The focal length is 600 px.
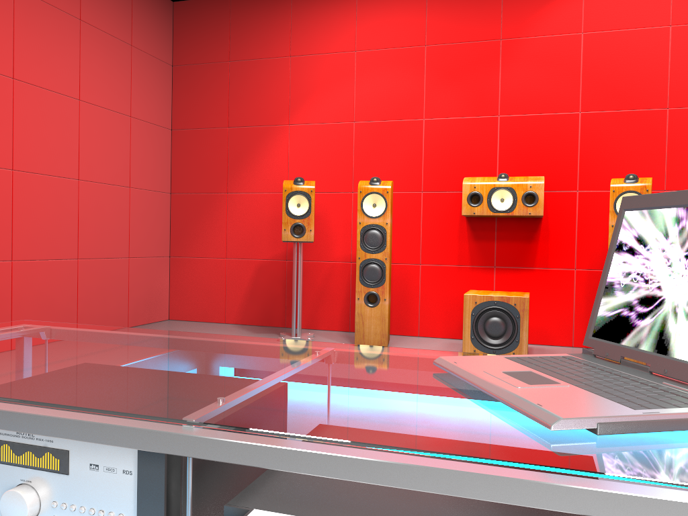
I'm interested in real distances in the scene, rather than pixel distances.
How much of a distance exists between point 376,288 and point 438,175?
97 cm

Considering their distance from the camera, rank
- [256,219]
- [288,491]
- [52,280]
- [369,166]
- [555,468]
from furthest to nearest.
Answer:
[256,219]
[369,166]
[52,280]
[288,491]
[555,468]

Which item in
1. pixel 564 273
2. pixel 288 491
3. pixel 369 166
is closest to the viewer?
pixel 288 491

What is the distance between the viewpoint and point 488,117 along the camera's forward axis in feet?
13.0

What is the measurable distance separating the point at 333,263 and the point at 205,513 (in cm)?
354

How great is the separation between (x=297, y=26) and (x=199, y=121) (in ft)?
3.40

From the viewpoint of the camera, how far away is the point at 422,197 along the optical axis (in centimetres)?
410

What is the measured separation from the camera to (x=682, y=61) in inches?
142

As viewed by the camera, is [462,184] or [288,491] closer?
[288,491]

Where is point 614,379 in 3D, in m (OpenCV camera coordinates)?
(0.37, 0.17, 0.81)

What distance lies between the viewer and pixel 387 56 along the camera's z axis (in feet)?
13.6

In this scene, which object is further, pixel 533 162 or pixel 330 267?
pixel 330 267

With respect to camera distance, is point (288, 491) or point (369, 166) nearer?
point (288, 491)

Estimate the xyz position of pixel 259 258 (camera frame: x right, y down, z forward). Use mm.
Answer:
(-639, 3, 4482)

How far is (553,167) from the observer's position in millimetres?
3836

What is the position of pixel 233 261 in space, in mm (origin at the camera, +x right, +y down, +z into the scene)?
(-844, 28, 4547)

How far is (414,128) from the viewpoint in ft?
13.5

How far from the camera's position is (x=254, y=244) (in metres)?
4.49

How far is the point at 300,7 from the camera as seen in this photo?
434cm

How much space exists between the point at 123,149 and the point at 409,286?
2.21 metres

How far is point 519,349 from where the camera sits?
3.33 metres

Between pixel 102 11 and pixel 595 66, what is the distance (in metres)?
3.20

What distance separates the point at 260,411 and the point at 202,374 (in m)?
0.21
